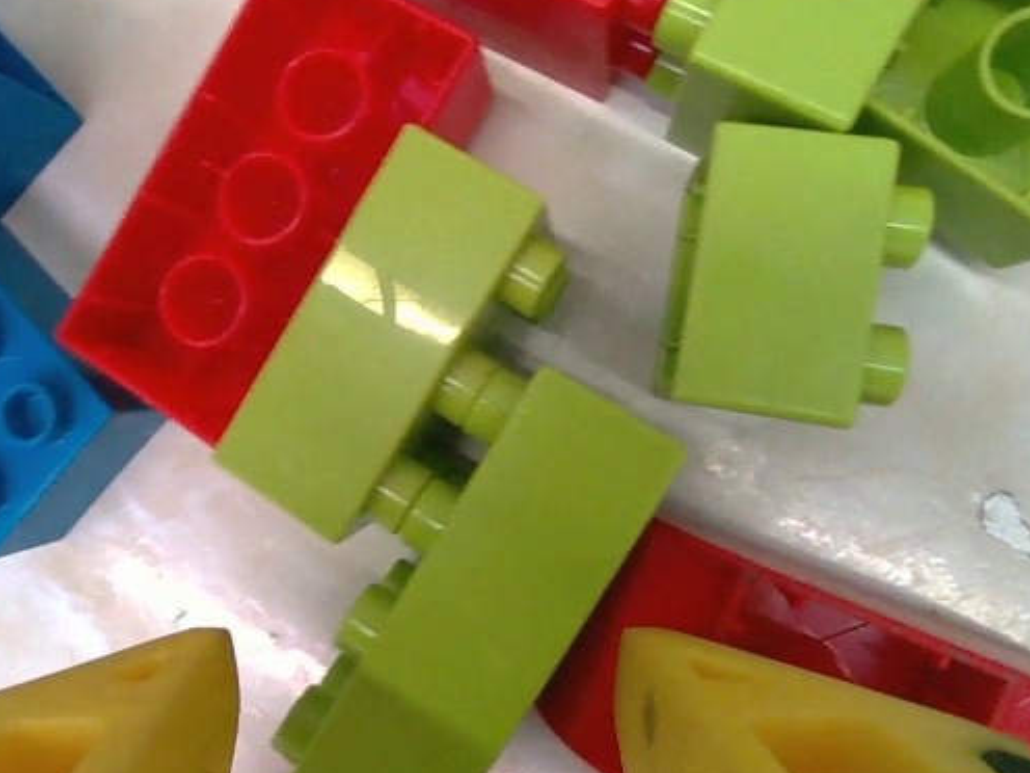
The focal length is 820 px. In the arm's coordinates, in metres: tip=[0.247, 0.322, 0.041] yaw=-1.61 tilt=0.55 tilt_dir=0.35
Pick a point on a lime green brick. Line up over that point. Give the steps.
Lime green brick: at (484, 580)
Spot straight below the gripper: (432, 660)
Offset right in the image ≈ 0.007 m
Offset up in the image ≈ 0.009 m
Image right, in the arm's axes = (cos(yaw), sin(yaw)) = (cos(-1.61), sin(-1.61)) = (-0.039, -0.999)
Image up, in the arm's axes = (-sin(yaw), cos(yaw)) = (0.999, -0.039)
Move = offset right × image right + offset up × image up = 0.007 × (-0.039, -0.999) + 0.009 × (0.999, -0.039) = (0.009, -0.007) m
Target = tip + move = (0.247, 0.322) + (0.009, -0.007) = (0.256, 0.315) m
Length of the move = √(0.009² + (-0.007)²) = 0.011 m
Lined up before the move (within 0.02 m)? 0.011 < 0.02, so yes
